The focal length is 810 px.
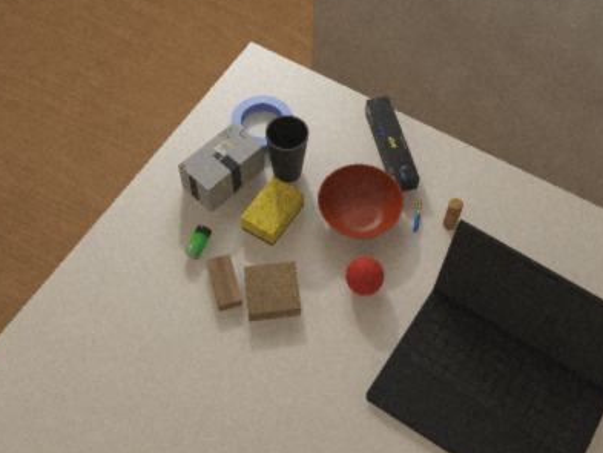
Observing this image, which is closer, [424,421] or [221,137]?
[424,421]

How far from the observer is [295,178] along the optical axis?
1.407m

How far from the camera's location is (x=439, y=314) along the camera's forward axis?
1280mm

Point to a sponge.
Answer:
(272, 211)

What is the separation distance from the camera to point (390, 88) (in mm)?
1881

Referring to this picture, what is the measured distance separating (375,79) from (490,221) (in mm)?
628

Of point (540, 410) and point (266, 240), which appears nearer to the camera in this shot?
point (540, 410)

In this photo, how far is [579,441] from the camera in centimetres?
118.4

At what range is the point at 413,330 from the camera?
1267mm

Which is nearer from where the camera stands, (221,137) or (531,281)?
(531,281)

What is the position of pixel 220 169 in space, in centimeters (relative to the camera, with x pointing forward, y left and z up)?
(134.0, 13.2, 9.3)

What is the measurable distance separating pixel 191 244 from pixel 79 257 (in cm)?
18.0

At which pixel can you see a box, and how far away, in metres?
[272,290], 1.283 metres

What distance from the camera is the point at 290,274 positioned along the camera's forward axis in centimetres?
129.7

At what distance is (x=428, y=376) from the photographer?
4.040 feet

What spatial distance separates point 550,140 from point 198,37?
1.325 m

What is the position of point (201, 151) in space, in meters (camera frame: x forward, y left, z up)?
(1.357, 0.164, 0.125)

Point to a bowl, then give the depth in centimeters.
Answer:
(359,200), 139.2 centimeters

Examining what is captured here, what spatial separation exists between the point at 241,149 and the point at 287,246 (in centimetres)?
17.8

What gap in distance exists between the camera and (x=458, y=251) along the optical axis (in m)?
1.190
